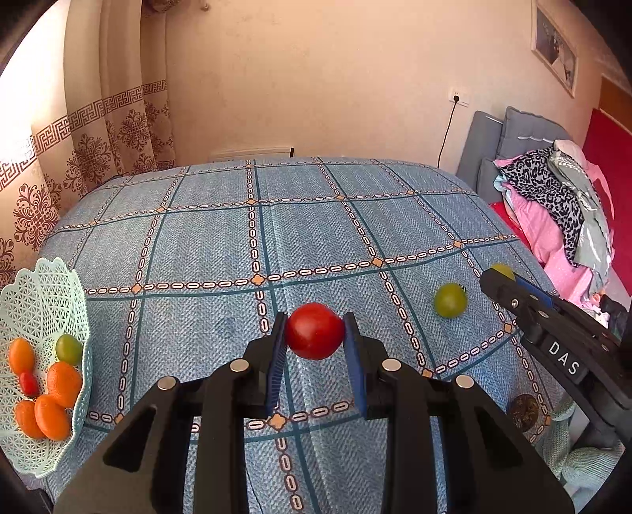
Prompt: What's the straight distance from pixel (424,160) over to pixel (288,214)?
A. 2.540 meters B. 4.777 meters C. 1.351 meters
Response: C.

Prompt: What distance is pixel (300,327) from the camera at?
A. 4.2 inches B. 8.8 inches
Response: A.

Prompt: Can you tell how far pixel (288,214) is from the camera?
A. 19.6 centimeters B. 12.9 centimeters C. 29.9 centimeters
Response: C.

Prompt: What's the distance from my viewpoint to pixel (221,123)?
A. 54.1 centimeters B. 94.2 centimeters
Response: B.

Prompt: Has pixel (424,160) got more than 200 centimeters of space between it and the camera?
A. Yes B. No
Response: B.

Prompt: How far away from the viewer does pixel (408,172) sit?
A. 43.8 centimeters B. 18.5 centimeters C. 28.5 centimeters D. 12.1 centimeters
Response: A.

